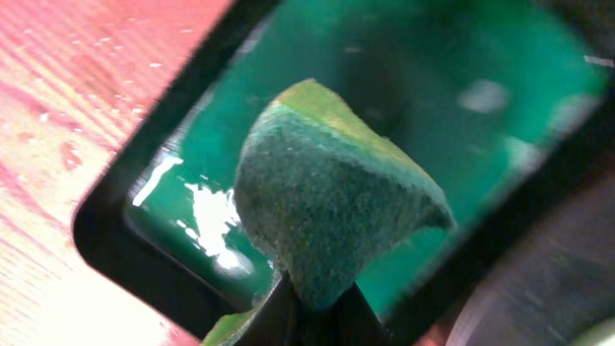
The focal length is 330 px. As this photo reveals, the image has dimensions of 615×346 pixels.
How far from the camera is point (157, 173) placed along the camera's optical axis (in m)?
0.197

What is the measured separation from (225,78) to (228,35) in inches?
0.92

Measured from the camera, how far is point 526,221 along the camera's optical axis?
20.0 centimetres

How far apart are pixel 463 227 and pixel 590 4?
0.139 metres

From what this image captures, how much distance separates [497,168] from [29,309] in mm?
312

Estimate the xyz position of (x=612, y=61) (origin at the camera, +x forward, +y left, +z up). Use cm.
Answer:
(17.7, -17.0, 6.2)

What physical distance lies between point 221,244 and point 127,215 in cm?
5.8

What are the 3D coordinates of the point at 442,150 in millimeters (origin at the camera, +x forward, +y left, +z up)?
(195, -81, 13)

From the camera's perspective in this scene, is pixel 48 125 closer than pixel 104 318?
Yes

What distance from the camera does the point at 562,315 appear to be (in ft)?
0.708

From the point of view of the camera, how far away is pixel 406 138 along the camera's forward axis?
19.3 cm

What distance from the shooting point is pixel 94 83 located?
0.617 feet

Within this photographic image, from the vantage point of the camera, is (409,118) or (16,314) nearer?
(409,118)

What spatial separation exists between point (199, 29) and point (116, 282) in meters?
0.140

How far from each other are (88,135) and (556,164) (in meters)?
0.280

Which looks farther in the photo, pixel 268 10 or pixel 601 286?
pixel 601 286

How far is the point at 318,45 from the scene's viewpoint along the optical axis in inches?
7.19

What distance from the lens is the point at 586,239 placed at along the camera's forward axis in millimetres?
204

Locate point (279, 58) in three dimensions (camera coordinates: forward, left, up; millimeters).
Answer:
(184, 16, 64)

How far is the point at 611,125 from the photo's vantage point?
177mm

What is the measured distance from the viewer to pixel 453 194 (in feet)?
0.657
